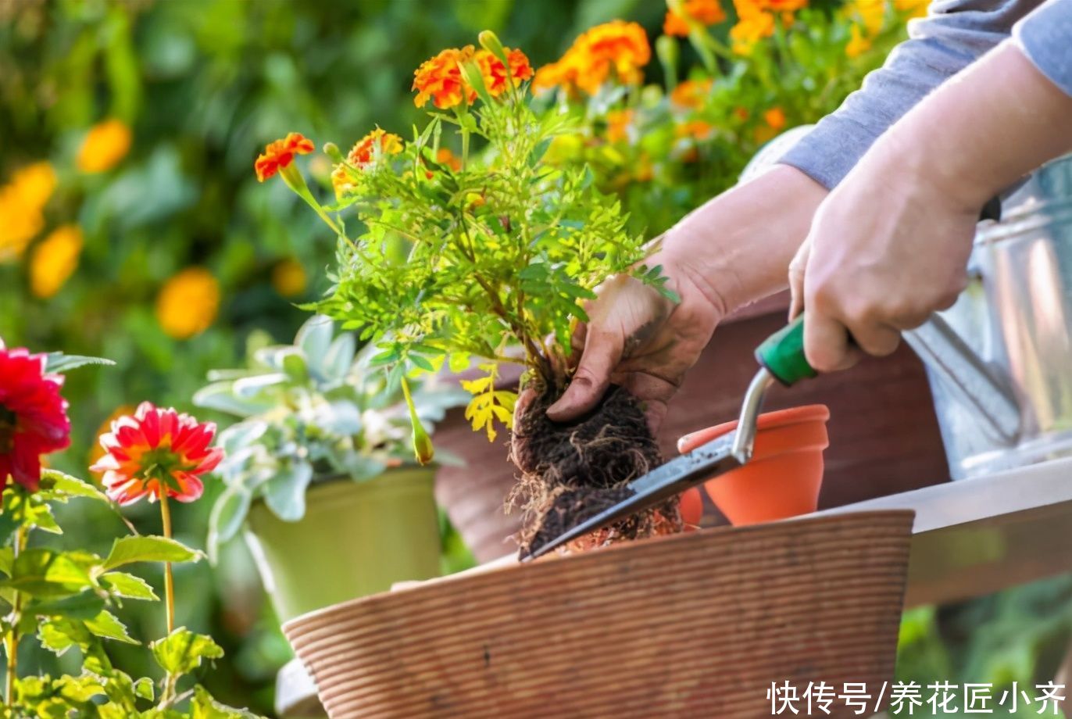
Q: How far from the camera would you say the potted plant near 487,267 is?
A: The potted plant near 487,267 sits about 102.5 cm away.
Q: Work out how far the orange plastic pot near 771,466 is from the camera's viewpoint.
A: The depth is 111.4 cm.
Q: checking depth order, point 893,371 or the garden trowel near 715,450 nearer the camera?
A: The nearer one is the garden trowel near 715,450.
